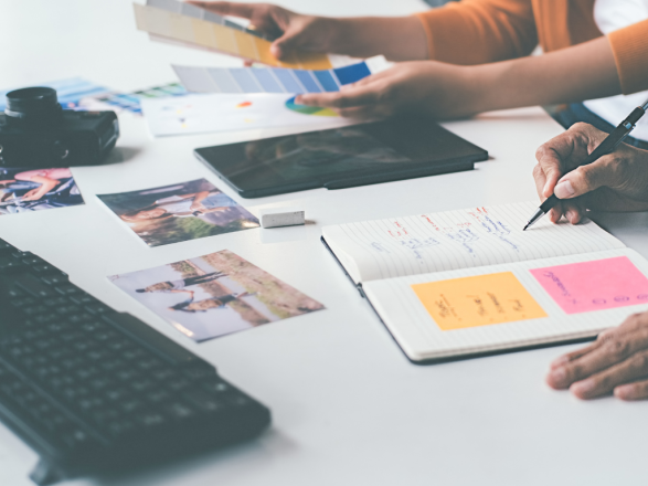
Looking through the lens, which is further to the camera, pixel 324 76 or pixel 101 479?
pixel 324 76

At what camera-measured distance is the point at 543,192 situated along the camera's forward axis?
854 mm

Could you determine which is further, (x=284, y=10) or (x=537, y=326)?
(x=284, y=10)

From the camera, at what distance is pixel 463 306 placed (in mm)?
660

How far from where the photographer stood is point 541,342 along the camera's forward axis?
620 mm

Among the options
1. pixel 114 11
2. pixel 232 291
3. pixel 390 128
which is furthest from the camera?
pixel 114 11

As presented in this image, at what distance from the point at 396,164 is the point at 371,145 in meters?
0.09

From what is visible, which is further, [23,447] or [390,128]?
[390,128]

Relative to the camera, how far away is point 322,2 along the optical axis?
2168 millimetres

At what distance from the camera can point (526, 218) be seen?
85 cm

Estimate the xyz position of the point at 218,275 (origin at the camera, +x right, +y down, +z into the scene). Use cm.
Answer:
(-11, 3, 76)

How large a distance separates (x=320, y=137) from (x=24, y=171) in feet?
1.39

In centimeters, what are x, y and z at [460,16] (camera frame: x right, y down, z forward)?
(28, -46, 148)

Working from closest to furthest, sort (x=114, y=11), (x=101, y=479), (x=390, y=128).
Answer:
(x=101, y=479) < (x=390, y=128) < (x=114, y=11)

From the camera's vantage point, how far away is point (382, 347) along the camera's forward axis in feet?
2.08

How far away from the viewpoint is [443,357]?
61 cm

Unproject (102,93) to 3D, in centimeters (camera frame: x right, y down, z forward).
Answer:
(-42, -28, 143)

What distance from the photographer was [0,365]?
0.56m

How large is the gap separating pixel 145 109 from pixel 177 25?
16cm

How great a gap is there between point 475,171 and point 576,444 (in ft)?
1.87

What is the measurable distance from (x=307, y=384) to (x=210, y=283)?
0.20 meters

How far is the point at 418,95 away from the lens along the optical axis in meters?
1.21

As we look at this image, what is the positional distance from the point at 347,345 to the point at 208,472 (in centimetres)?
18
